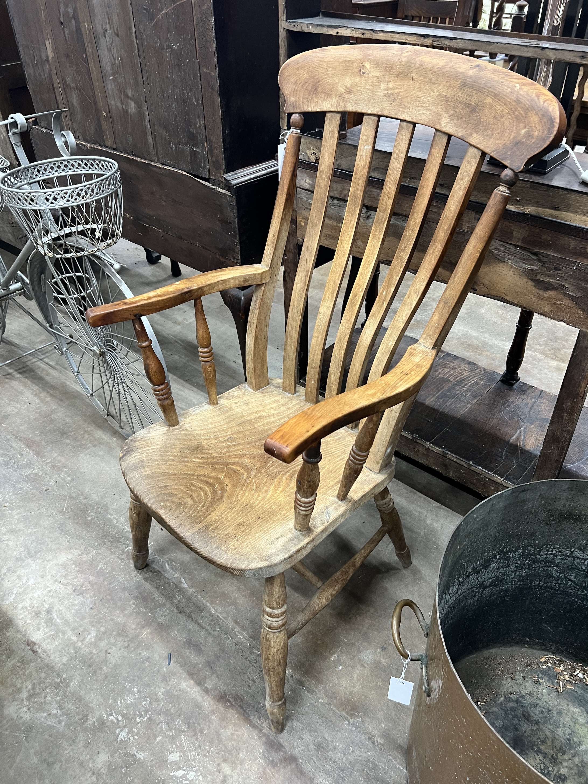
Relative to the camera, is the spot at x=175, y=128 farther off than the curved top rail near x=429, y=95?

Yes.

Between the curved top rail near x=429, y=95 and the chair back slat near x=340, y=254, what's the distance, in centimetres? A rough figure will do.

Around 29cm, point to point.

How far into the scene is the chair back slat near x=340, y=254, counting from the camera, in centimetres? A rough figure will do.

I'd say 131cm.

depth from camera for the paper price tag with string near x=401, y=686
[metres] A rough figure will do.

Close to 1.19m.

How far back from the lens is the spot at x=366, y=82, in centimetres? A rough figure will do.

Estimated at 123cm.

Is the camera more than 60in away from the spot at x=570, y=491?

No.

